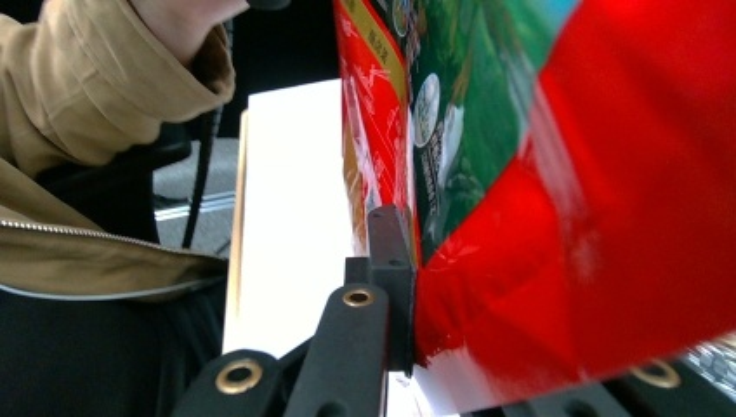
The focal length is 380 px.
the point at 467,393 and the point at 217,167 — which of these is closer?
the point at 467,393

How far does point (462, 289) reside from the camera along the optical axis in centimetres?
6.7

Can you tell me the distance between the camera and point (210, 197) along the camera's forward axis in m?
1.45

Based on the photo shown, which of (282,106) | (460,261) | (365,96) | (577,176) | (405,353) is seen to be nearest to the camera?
(577,176)

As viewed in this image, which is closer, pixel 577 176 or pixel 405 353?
pixel 577 176

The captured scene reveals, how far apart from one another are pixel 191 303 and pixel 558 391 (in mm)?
354

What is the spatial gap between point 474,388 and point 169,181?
1731 mm

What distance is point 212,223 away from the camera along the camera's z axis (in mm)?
1357

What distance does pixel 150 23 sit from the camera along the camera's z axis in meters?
0.23

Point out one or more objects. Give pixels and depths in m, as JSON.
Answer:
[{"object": "red bag", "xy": [556, 226], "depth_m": 0.046}]

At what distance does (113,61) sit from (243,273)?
0.17 meters

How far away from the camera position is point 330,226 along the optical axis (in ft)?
1.02

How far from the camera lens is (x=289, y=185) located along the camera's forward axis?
0.36m

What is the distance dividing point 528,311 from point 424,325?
3.5 cm

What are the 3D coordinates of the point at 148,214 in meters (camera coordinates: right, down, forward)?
(-0.253, 0.005, 0.434)

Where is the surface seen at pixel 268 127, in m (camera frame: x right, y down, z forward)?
(-0.114, -0.095, 0.437)

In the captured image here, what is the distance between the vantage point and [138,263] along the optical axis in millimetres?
307

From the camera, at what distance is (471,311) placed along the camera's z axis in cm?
6.5
